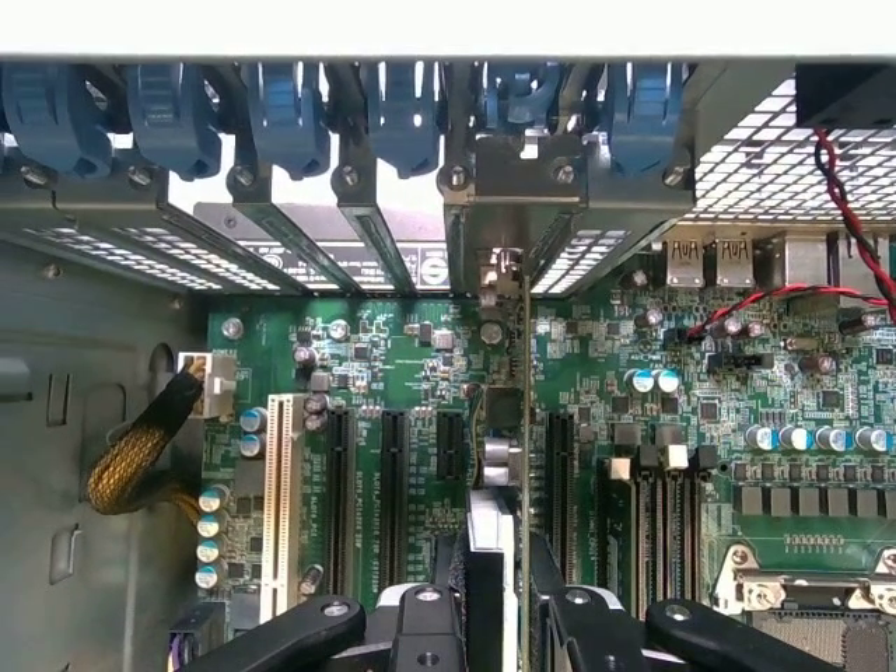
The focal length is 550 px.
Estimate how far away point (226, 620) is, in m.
0.203
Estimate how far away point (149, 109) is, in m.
0.092
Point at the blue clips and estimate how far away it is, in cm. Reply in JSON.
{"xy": [399, 105], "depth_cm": 9.1}
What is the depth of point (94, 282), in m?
0.160
